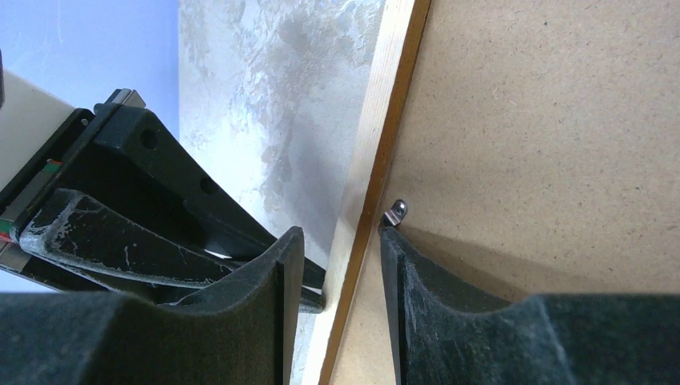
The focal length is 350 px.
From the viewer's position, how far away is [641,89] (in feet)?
0.269

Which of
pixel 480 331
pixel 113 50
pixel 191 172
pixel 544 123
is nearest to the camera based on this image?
pixel 480 331

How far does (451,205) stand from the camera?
0.128m

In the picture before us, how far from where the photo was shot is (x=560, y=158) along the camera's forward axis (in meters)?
0.097

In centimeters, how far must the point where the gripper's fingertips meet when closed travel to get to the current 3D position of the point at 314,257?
7.9

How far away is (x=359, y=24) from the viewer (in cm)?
16.8

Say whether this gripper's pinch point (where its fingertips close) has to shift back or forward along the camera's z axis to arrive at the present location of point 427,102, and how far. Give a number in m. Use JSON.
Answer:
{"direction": "back", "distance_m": 0.019}

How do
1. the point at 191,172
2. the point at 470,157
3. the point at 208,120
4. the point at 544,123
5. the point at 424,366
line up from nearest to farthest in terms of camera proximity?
the point at 424,366
the point at 544,123
the point at 470,157
the point at 191,172
the point at 208,120

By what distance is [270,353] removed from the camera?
0.275 feet

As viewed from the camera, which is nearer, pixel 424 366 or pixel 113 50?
pixel 424 366

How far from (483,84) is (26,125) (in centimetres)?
15.4

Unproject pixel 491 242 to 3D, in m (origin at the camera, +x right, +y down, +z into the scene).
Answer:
(0.049, 0.015, 0.117)

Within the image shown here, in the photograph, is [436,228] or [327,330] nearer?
[436,228]

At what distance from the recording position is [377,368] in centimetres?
17.0

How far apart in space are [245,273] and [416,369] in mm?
49

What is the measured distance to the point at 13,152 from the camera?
114 mm

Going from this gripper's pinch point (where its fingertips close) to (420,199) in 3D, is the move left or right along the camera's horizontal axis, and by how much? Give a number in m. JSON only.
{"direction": "right", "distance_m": 0.031}

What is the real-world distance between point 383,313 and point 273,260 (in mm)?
80

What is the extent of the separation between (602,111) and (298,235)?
101 mm

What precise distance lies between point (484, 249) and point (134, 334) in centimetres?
10.8

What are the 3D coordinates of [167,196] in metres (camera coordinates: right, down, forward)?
(-0.076, -0.001, 0.148)

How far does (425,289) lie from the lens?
0.081 m

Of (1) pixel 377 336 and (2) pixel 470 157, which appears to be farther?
(1) pixel 377 336

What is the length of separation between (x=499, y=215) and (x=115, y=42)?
1.638ft

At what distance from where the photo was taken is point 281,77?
0.769ft

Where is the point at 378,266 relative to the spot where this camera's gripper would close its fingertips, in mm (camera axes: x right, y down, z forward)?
(17, 17, 13)

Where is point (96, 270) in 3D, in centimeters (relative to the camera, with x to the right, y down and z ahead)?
(-8.7, 2.5, 11.9)
